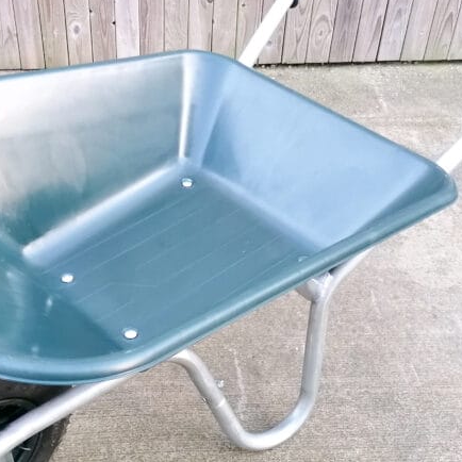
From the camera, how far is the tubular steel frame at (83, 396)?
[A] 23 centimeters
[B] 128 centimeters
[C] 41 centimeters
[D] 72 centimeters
B
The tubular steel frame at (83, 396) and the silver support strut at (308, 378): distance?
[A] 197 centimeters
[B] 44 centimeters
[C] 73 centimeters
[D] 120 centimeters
B
